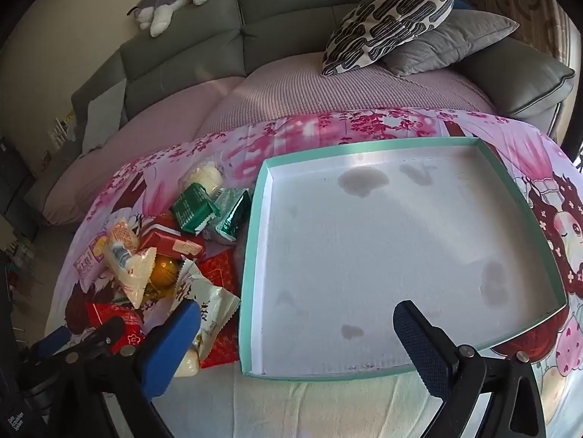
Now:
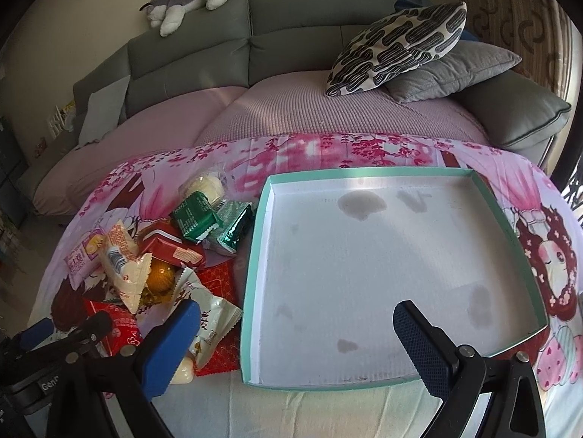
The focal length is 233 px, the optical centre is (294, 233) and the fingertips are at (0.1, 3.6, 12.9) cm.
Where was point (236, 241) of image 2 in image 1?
[235, 229]
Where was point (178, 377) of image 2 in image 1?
[182, 370]
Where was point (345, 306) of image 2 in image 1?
[348, 289]
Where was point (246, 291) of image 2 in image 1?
[244, 279]
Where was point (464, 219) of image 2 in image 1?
[473, 190]
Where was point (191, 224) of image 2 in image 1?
[188, 215]
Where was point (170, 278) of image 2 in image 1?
[173, 272]
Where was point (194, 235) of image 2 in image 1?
[192, 226]
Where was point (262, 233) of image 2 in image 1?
[260, 219]
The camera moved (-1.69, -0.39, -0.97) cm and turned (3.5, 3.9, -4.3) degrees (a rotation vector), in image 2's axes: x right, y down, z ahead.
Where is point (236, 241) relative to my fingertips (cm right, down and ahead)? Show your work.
Same point in image 1: (235, 229)
Lens distortion: small
Without the rotation = (235, 229) rotated by (-3.5, -3.9, 4.3) degrees = (218, 238)
Disparity in x = 218 − 236 = -18 px
Pixels from centre = 218 − 294 = -76 px
Depth = (focal length × move right − pixels from centre × move ahead) / disparity = (233 × (-1.69) − (-76) × (-0.97)) / (-18) = (-393.77 − 73.72) / (-18) = -467.49 / (-18) = 26.0 cm
Right of the camera ≈ -6.7 cm
Down from the camera ≈ 1.0 cm
From the fingertips = (right, down, depth) − fingertips = (-6.7, 1.0, 26.0) − (0.1, 3.6, 12.9) = (-6.8, -2.6, 13.1) cm
Would the fingertips close on that exact spot? no
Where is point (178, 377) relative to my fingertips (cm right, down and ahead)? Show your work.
Same point in image 1: (182, 370)
Lens distortion: significant, but it mostly cancels in the depth
Without the rotation = (182, 370) rotated by (-3.5, -3.9, 4.3) degrees = (145, 385)
Disparity in x = 145 − 178 = -33 px
Pixels from centre = 145 − 294 = -149 px
Depth = (focal length × move right − pixels from centre × move ahead) / disparity = (233 × (-1.69) − (-149) × (-0.97)) / (-33) = (-393.77 − 144.53) / (-33) = -538.3 / (-33) = 16.3 cm
Right of the camera ≈ -10.7 cm
Down from the camera ≈ 13.2 cm
From the fingertips = (right, down, depth) − fingertips = (-10.7, 13.2, 16.3) − (0.1, 3.6, 12.9) = (-10.8, 9.6, 3.4) cm
Would the fingertips close on that exact spot? no
